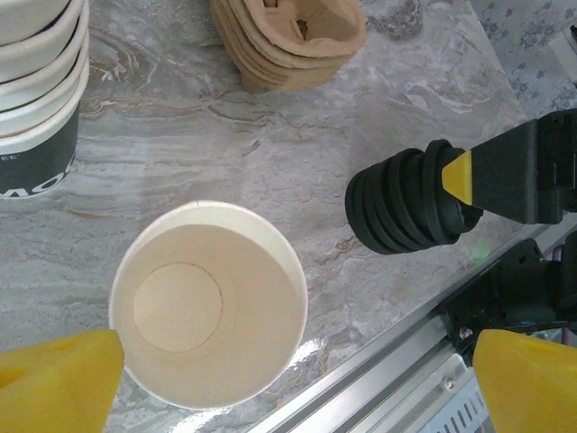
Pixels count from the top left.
Between pixel (376,326) and pixel (479,120), which is at greater depth? pixel (479,120)
Distance, pixel (265,297) to pixel (376,326) (centimeters)? Leave out the unit. 16.1
Which is closer: pixel (114,114), pixel (265,297)? pixel (265,297)
How far is pixel (15,409) from where the picture was taken (centimeters)? Leave out the unit. 6.1
i need the depth for pixel (361,213)
Give it in centimeters. Leave out the unit. 31.4
From the camera's point of view, is pixel (220,191) more than 14 cm away? yes
How far does pixel (220,191) sit from pixel (361,213) (centimeters)? Leave out the unit. 12.4
